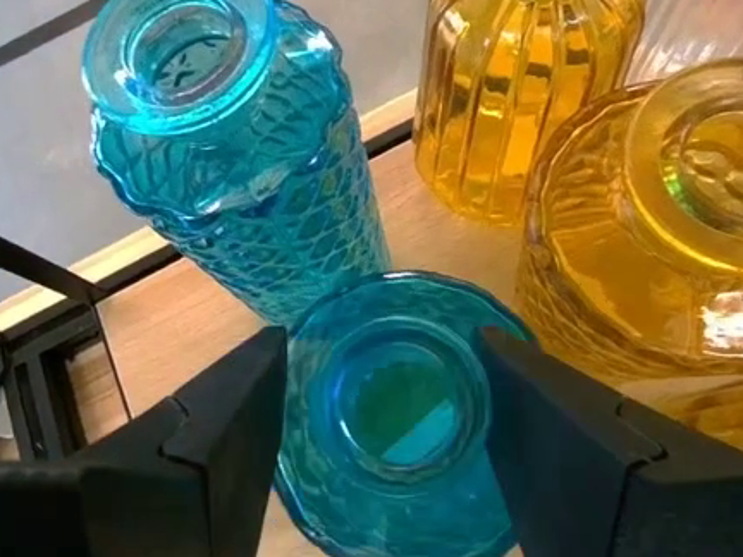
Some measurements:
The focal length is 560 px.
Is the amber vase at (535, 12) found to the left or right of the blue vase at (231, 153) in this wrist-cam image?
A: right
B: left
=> A
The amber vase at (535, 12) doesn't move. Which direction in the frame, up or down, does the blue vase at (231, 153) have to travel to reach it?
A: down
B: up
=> B
